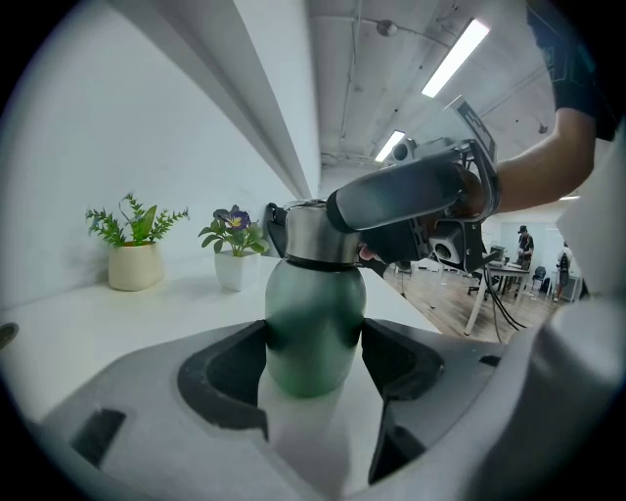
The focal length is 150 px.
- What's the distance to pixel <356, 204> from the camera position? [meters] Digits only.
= 0.066
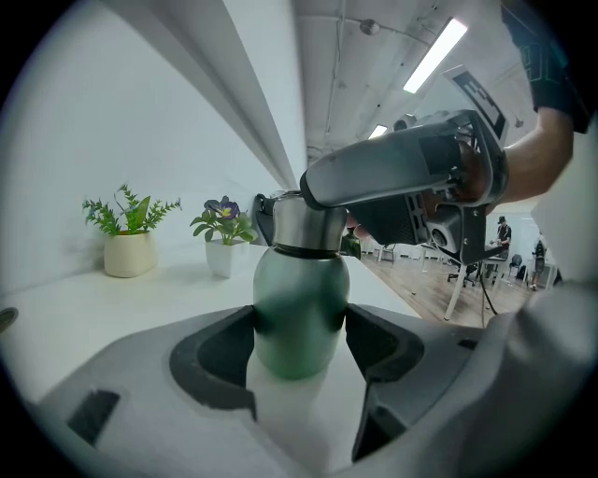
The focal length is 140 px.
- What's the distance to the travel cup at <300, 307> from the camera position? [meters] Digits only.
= 0.071
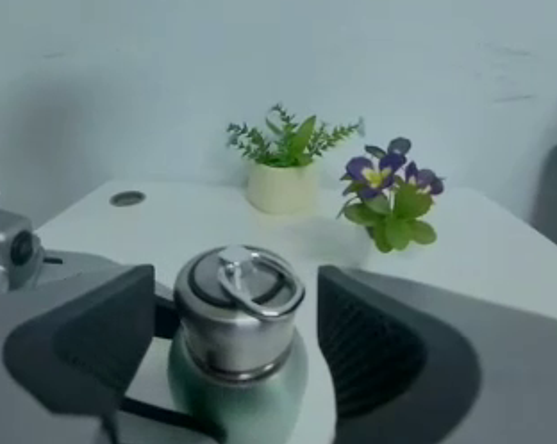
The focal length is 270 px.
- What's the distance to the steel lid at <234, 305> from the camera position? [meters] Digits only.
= 0.103
